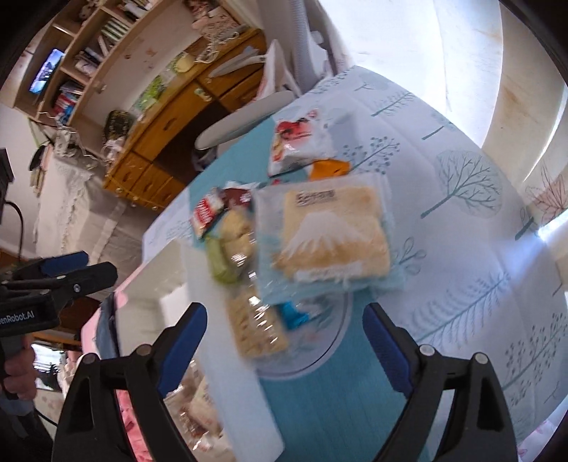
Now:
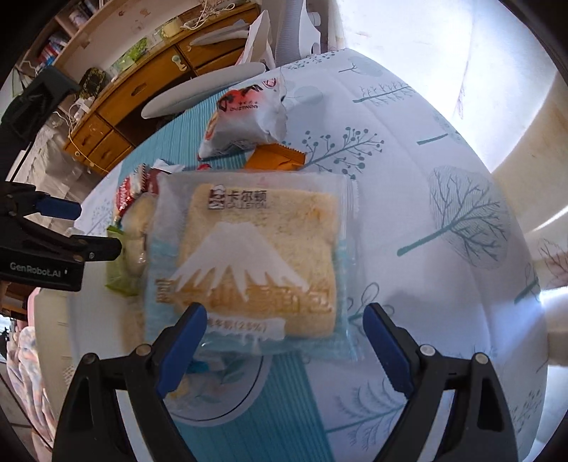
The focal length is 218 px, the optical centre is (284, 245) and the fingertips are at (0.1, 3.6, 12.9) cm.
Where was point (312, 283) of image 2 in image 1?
[372, 238]
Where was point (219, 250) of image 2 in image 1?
[313, 229]
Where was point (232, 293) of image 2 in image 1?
[326, 252]
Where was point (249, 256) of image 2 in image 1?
[332, 229]
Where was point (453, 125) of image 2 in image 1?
[446, 117]
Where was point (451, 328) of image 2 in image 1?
[468, 262]
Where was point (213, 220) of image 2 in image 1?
[303, 213]
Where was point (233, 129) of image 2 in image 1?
[298, 152]
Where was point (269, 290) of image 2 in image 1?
[348, 246]
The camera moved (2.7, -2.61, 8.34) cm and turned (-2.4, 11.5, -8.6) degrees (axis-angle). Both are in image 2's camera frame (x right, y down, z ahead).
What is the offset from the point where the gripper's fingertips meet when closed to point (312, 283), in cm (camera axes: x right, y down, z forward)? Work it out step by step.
Match in image 1: (372, 238)
Lens distortion: small
Corrected for the turn = (372, 238) rotated by (2.4, -11.5, 8.6) degrees = (325, 239)
Parallax in y = 239 - 283 = -44 px
Pixels from centre = 239 - 245 = -6 px
Depth = (focal length × move down - pixels from centre × move ahead) / parallax = (218 × (-2.61) - (-6) × 8.34) / (-44) = (-568.98 - (-50.04)) / (-44) = -518.94 / (-44) = 11.8 cm
Right of the camera = (x - centre x) × depth / focal length = (312 - 284) × 11.8 / 218 = 1.5 cm
Down from the camera = (y - centre y) × depth / focal length = (283 - 245) × 11.8 / 218 = 2.1 cm
From the fingertips = (right, down, depth) - fingertips = (1.5, 2.1, 11.8) - (0.1, 3.6, 12.9) = (1.4, -1.5, -1.1) cm
Between the fingers? no
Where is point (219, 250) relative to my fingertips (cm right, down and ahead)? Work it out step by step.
Match in image 1: (313, 229)
Lens distortion: small
Corrected for the turn = (313, 229) rotated by (2.4, -11.5, 8.6) degrees = (272, 221)
Parallax in x = 272 - 219 = 53 px
Pixels from centre = 272 - 284 = -12 px
Depth = (focal length × move right - pixels from centre × move ahead) / parallax = (218 × 2.7 - (-12) × 8.34) / 53 = (588.6 - (-100.08)) / 53 = 688.68 / 53 = 13.0 cm
Right of the camera = (x - centre x) × depth / focal length = (219 - 284) × 13.0 / 218 = -3.9 cm
Down from the camera = (y - centre y) × depth / focal length = (250 - 245) × 13.0 / 218 = 0.3 cm
From the fingertips = (right, down, depth) - fingertips = (-3.9, 0.3, 13.0) - (0.1, 3.6, 12.9) = (-4.0, -3.3, 0.1) cm
Between the fingers? no
